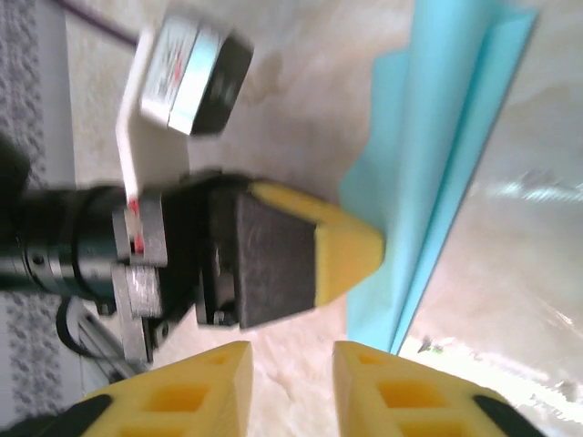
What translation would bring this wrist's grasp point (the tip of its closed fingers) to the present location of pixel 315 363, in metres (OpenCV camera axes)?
(0.013, 0.046, 0.113)

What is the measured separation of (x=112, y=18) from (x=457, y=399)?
1.643 feet

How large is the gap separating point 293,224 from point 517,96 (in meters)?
0.091

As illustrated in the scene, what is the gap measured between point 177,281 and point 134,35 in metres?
0.346

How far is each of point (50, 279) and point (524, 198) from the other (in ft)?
0.612

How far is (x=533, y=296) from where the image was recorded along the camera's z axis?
125mm

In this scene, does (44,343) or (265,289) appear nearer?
(265,289)

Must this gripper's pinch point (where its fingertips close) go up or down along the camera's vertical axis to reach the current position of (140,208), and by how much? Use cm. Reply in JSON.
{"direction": "up", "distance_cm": 4.0}

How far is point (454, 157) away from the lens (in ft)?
0.465

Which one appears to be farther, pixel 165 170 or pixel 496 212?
pixel 165 170

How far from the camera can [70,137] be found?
1.998 feet

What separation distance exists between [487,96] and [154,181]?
13.3 centimetres

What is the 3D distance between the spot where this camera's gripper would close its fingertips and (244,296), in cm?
4.8

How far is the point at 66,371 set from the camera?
2.135 ft

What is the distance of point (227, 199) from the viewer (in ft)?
0.458

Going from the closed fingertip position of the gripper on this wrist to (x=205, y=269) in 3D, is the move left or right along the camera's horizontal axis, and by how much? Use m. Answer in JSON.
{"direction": "left", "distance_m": 0.035}

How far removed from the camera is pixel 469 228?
5.48 inches

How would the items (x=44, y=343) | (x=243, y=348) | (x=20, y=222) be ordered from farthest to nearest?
(x=44, y=343) > (x=20, y=222) > (x=243, y=348)

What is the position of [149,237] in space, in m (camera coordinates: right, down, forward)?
(-0.048, 0.005, 0.120)

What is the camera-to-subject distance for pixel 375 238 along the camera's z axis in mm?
161

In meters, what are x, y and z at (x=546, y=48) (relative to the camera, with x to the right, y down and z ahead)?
(0.084, -0.058, 0.117)

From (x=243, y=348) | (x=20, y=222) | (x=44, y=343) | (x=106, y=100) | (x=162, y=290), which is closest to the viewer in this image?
(x=243, y=348)

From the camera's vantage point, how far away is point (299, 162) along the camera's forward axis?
0.673ft

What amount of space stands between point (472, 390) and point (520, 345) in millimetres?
83

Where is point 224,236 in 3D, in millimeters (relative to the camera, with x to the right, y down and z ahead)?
(-26, 5, 141)

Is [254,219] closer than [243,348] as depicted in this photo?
No

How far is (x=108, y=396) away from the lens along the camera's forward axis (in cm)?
6.3
